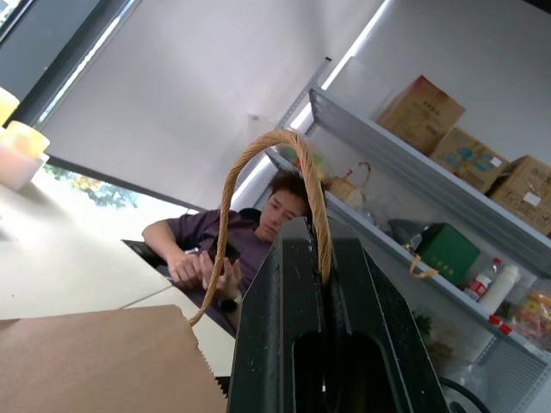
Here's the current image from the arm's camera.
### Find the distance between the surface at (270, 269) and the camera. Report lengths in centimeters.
7.3

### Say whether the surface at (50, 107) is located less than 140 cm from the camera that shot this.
Yep.

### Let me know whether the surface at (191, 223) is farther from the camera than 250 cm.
Nope.

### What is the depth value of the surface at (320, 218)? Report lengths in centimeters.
7.6

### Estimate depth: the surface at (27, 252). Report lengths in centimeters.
43.8

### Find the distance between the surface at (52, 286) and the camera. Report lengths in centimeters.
41.3

